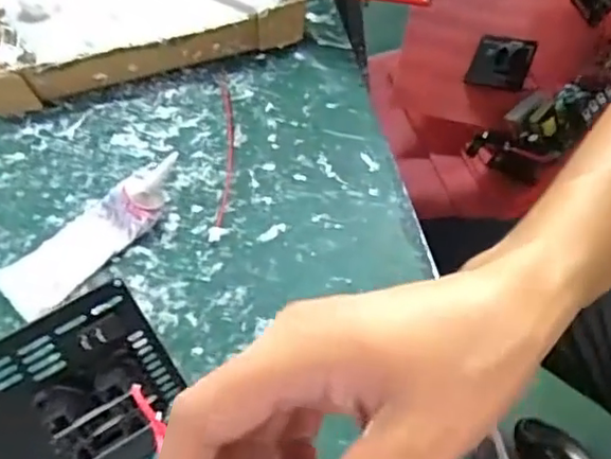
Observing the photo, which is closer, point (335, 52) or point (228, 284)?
point (228, 284)

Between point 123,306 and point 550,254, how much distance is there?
8.70 inches

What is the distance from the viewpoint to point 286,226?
16.39 inches

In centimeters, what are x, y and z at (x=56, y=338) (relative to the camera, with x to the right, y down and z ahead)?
(-12.1, 5.4, 35.1)

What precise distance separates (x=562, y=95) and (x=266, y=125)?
2.202 feet

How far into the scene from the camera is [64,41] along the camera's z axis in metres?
0.511

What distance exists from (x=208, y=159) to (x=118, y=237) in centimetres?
7.6

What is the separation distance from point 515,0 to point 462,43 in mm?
113

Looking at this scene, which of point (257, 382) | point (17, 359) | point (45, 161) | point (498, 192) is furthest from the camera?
point (498, 192)

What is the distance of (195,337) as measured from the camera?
39.0 centimetres

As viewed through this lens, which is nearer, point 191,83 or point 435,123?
point 191,83

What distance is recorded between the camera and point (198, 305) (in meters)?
0.399

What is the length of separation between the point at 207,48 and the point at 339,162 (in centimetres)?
13.4

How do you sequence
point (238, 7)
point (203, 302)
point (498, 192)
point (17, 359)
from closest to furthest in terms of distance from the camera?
point (17, 359) → point (203, 302) → point (238, 7) → point (498, 192)

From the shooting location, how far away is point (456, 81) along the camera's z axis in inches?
38.94

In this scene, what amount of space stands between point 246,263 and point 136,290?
0.066 meters

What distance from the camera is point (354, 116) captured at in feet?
1.486

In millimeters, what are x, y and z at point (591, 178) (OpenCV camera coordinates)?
(121, -21, 259)

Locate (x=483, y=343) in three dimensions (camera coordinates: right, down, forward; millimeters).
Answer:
(57, 37, 202)

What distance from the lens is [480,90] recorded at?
98.9 centimetres

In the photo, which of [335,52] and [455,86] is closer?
[335,52]

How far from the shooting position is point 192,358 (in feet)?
1.261

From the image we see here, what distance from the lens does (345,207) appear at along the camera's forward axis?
0.419 metres
